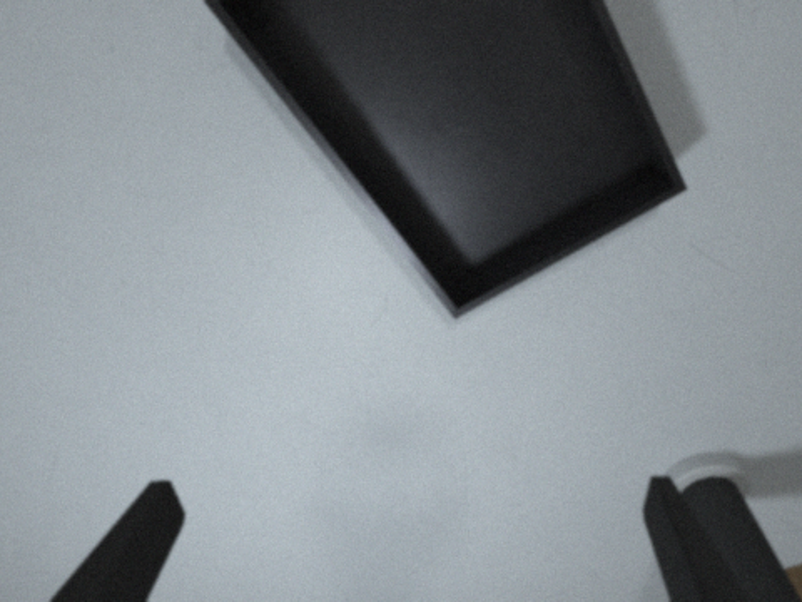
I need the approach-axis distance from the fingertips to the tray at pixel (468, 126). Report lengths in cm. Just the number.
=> 33.3
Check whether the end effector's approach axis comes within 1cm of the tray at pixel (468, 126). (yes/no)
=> No
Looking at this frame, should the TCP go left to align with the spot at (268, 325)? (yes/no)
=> Yes
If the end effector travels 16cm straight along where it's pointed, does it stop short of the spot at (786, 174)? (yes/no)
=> Yes
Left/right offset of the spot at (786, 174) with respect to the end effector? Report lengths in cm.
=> right by 25.9
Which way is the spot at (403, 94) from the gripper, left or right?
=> left
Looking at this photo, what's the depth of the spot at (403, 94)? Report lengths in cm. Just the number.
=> 37.4
